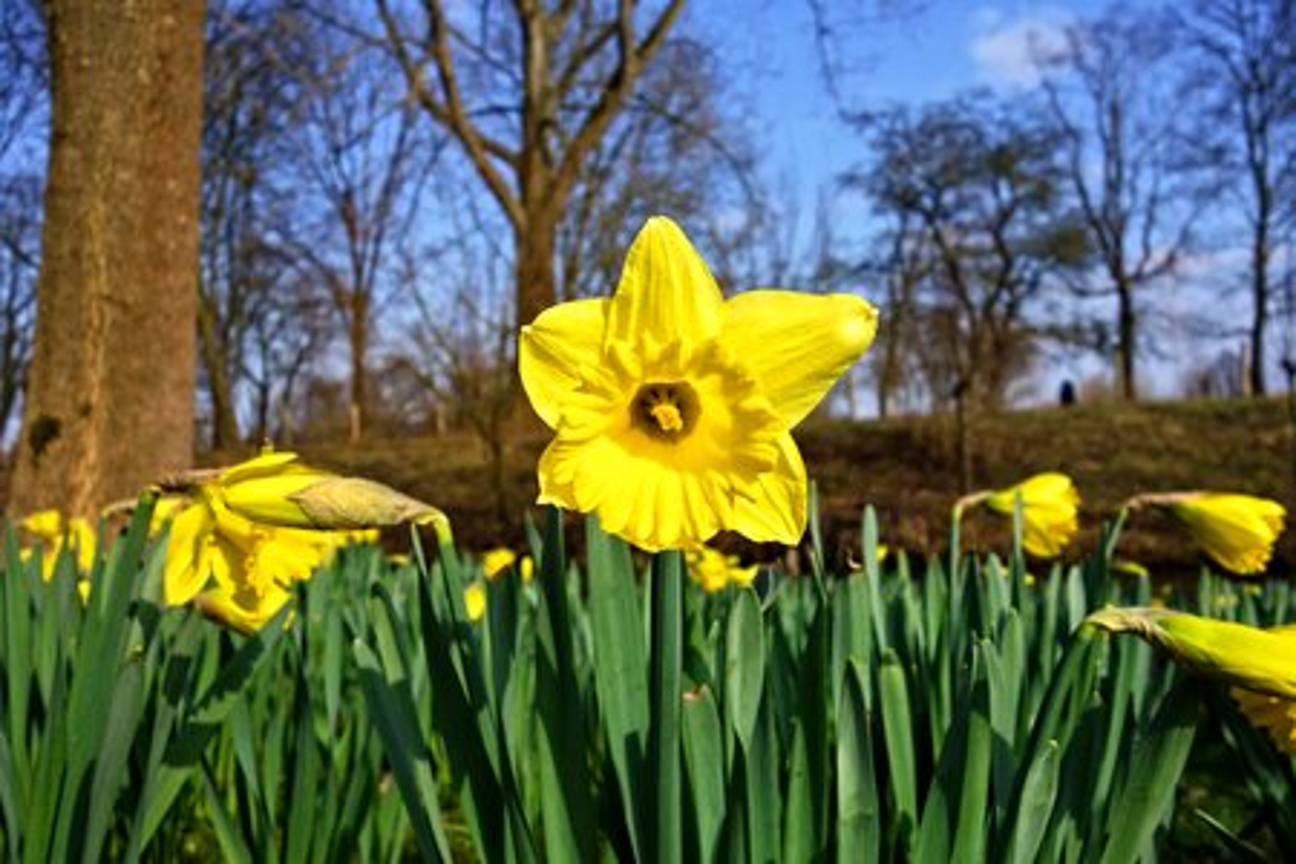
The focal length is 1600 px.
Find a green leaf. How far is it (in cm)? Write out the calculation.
Location: (744, 666)
Opposite edges: (744, 750), (747, 588)
Apparent size = √((747 - 744)² + (750 - 588)²) = 162 px
Real size ≈ 5.0 cm
Depth = focal length × real size / apparent size = 1600 × 5.0 / 162 = 49.4 cm
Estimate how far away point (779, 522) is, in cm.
43.1
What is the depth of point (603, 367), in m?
0.433
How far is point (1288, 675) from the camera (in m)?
0.427
